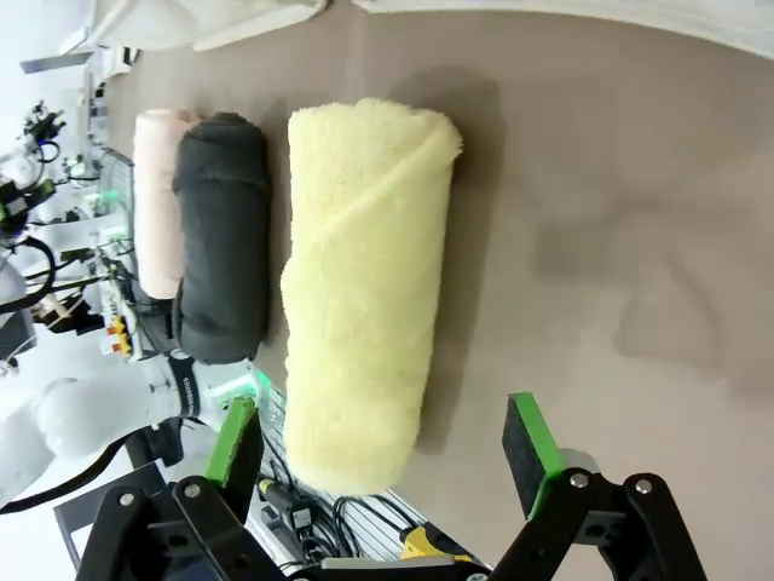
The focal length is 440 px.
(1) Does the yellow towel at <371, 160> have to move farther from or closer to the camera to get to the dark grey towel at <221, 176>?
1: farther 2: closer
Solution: 1: farther
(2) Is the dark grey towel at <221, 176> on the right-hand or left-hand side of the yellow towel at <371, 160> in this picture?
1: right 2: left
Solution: 2: left
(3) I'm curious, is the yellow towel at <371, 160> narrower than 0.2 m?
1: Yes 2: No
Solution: 1: Yes
